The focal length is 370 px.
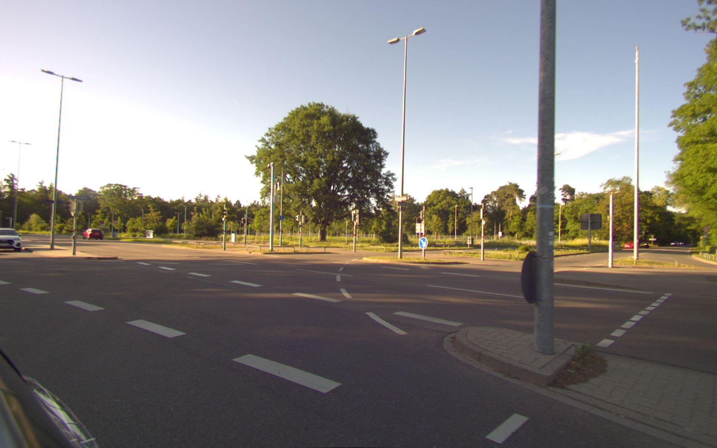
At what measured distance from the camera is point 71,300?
788 cm

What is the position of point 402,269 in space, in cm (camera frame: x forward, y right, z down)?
(1492, 198, 182)

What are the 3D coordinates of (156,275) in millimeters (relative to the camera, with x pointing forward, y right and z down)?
(12128, -6394, 1675)

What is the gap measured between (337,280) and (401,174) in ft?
34.8

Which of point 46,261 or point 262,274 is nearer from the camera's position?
point 262,274

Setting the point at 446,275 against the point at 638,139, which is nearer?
the point at 446,275

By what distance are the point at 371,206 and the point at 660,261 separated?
37781 millimetres

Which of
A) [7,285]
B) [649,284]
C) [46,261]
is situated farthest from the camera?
[46,261]

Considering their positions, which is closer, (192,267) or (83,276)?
(83,276)

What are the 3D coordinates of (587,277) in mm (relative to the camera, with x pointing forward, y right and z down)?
(12321, 7746, 1765)

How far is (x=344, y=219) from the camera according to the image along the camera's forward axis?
58964 mm

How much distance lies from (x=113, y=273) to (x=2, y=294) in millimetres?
4459

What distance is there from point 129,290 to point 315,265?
8170 mm

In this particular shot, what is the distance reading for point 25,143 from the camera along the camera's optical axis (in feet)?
157

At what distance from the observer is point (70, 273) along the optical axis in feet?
42.3

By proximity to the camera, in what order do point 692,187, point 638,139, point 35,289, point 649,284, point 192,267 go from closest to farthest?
1. point 35,289
2. point 649,284
3. point 192,267
4. point 638,139
5. point 692,187

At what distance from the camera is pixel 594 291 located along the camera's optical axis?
9.63 m

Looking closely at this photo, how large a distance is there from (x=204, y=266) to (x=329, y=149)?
3833 cm

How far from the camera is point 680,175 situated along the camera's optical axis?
139 feet

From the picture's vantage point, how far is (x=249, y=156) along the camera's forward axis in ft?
180

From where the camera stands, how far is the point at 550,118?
165 inches

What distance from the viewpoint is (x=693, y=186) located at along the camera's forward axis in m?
42.4

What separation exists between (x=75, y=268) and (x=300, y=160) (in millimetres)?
37074
